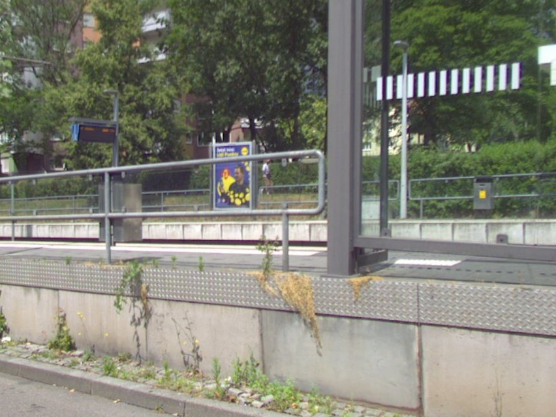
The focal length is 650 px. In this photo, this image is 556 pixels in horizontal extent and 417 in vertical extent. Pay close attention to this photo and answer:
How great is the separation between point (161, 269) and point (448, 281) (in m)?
2.35

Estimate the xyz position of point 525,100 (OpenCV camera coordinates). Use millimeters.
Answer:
(1450, -628, 4270)

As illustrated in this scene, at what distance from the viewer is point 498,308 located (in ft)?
13.7

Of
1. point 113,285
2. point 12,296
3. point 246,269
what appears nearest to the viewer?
point 246,269

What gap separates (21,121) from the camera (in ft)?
142

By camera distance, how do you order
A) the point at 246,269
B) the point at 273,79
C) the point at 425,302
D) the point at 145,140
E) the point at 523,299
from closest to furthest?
1. the point at 523,299
2. the point at 425,302
3. the point at 246,269
4. the point at 145,140
5. the point at 273,79

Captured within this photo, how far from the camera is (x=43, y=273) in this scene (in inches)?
249

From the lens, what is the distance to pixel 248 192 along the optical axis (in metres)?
18.2

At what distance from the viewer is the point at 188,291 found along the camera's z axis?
5401 millimetres

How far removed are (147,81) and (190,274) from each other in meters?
28.5

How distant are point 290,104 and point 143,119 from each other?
7.49 metres

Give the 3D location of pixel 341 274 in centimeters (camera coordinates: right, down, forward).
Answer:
(43, 45, 474)

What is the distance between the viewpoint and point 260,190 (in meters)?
18.1

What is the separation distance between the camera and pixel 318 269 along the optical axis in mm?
5230

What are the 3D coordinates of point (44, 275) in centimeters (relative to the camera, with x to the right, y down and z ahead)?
(-236, 67, 632)

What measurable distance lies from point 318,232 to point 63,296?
8.97 meters

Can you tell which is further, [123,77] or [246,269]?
[123,77]

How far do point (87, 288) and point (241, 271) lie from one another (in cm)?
174

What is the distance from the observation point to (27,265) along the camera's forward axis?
6.45m

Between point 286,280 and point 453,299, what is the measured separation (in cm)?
116

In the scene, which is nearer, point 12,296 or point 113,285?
point 113,285

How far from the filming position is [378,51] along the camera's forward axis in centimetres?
501

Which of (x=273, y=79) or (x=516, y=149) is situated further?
(x=273, y=79)
